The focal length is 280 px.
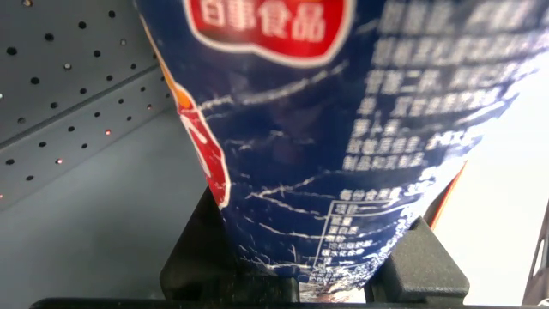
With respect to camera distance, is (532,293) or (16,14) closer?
(16,14)

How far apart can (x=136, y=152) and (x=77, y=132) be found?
2.14 inches

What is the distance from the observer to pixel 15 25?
185 mm

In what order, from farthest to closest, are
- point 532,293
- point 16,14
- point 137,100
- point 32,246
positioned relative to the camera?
point 532,293 → point 137,100 → point 32,246 → point 16,14

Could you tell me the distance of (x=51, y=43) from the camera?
20.6cm

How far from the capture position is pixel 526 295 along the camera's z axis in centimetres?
40.4

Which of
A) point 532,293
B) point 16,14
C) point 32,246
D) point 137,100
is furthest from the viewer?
point 532,293

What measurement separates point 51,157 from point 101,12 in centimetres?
13.6

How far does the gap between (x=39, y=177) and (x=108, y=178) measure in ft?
0.18

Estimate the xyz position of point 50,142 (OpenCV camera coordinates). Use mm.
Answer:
(-196, -14, 244)

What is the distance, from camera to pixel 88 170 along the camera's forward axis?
0.28 m

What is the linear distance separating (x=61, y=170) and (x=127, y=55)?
126 mm

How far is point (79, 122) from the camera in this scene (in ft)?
0.84

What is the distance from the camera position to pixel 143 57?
0.27 m

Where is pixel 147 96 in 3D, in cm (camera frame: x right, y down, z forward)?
(-13.5, -6.6, 30.0)

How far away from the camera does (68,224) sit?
0.24m

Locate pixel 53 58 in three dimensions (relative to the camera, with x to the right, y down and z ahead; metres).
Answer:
(-0.168, -0.076, 0.212)

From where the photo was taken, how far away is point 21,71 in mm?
201

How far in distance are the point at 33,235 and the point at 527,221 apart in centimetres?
67.2

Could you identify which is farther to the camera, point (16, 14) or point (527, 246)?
point (527, 246)

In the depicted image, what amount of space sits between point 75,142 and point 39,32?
101 millimetres

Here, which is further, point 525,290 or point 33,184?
point 525,290

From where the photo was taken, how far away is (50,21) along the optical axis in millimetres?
198
